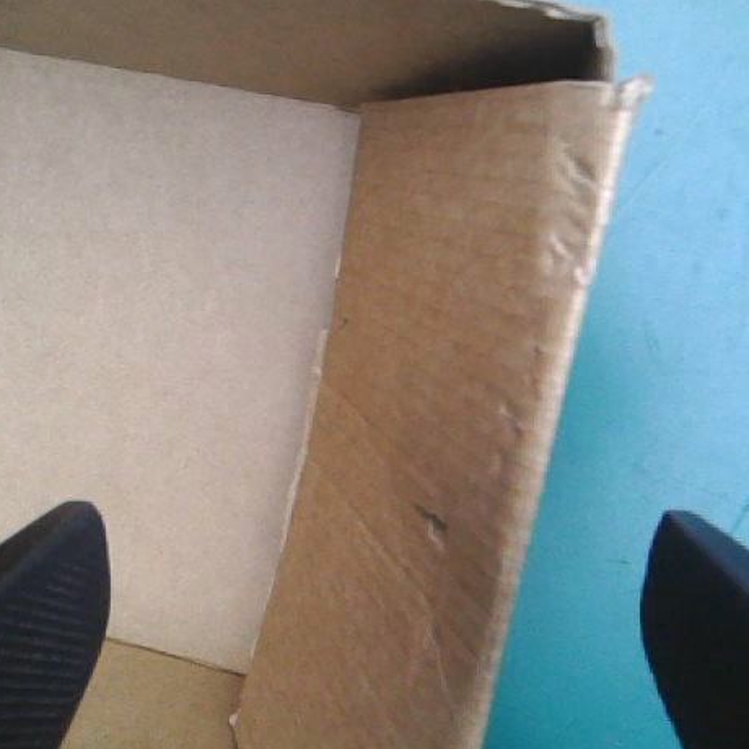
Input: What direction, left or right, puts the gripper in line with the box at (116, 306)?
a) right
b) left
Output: b)
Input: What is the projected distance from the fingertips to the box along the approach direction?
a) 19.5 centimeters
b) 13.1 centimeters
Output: b)
